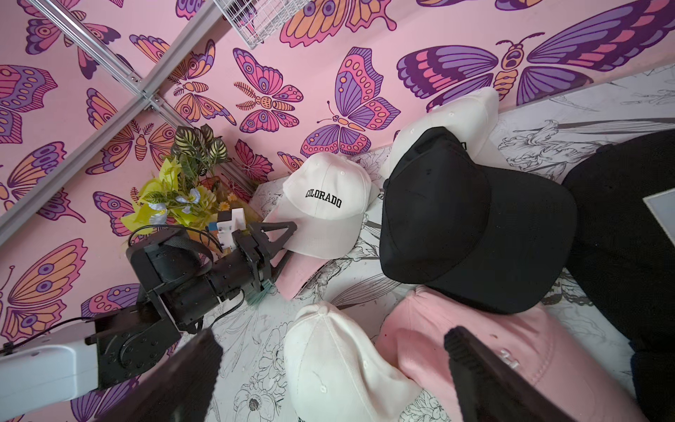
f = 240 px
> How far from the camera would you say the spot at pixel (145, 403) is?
61 millimetres
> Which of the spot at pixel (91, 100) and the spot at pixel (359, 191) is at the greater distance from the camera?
The spot at pixel (91, 100)
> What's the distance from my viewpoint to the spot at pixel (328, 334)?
277 millimetres
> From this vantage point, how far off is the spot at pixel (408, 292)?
337 millimetres
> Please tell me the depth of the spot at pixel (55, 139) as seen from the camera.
528 millimetres
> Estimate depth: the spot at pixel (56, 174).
502 millimetres
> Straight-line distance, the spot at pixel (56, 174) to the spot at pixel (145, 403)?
703 millimetres
